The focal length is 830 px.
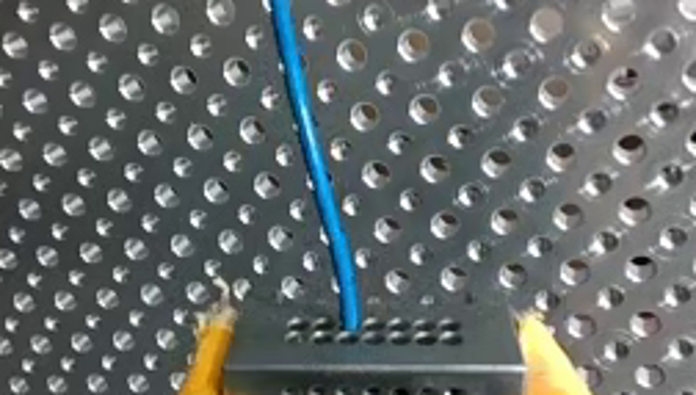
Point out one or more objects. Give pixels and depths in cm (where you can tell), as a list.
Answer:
- grey connector [374,346]: 11.6 cm
- blue cable [305,114]

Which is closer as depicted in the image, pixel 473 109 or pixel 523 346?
pixel 523 346

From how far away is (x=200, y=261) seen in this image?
31.0 centimetres

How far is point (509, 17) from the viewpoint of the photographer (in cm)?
24.5

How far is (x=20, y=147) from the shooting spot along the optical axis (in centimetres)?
31.2

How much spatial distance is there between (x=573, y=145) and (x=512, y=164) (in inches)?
0.77

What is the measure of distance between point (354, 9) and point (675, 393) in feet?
0.543

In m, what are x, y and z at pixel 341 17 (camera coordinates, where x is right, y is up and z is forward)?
(-0.002, 0.055, 0.259)

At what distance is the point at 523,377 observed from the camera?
111mm

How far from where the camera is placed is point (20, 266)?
335 mm

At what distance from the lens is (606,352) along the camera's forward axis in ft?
0.918

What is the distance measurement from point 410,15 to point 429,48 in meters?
0.011

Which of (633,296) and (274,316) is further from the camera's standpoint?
(633,296)

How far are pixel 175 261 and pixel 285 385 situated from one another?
0.208 metres

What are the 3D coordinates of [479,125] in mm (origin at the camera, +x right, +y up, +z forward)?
(41, 22, 260)

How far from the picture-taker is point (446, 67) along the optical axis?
0.846 feet

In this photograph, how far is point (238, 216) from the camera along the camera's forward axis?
29.8cm

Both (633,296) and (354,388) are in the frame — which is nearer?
(354,388)
